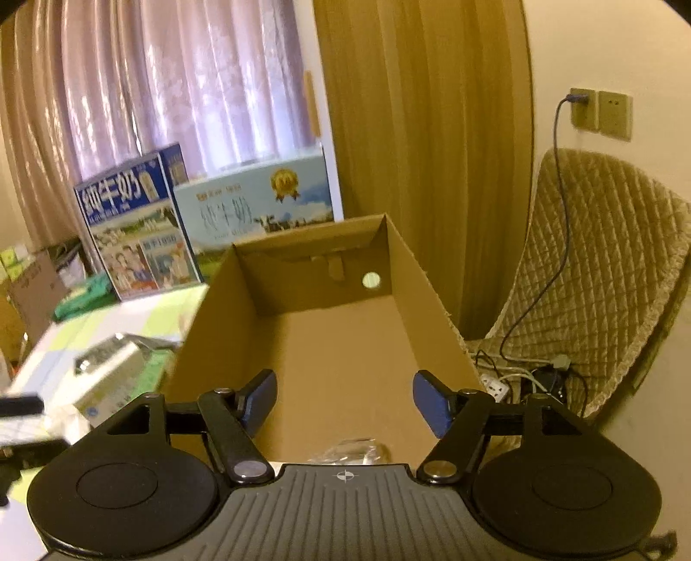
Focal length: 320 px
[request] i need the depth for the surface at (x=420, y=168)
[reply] Looks like 653 mm.
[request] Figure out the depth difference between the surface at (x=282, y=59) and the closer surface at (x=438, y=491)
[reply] It's 1018 mm farther away.
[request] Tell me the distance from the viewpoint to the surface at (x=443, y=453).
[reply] I'd estimate 63 mm.
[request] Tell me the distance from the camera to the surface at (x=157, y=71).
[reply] I'd estimate 1002 mm.
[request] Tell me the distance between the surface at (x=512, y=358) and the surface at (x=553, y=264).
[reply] Around 248 mm, point to point.
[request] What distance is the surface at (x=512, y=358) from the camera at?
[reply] Depth: 702 mm.
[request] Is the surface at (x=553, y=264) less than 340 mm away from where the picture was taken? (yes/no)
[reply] no
